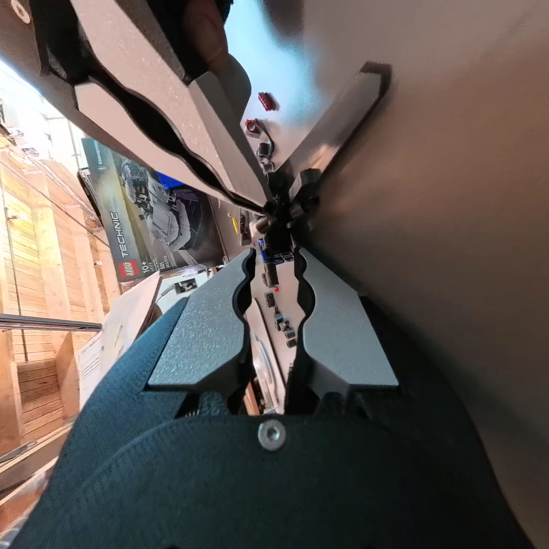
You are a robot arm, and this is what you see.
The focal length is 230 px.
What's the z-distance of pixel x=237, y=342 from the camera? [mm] 74 mm
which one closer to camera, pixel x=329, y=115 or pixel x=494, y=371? Pixel x=494, y=371
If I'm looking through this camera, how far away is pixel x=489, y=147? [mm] 51 mm
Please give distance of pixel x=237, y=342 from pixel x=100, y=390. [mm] 38 mm
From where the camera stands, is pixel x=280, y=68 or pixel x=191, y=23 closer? Pixel x=191, y=23
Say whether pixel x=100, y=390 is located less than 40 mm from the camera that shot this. No
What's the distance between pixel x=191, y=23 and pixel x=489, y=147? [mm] 109 mm
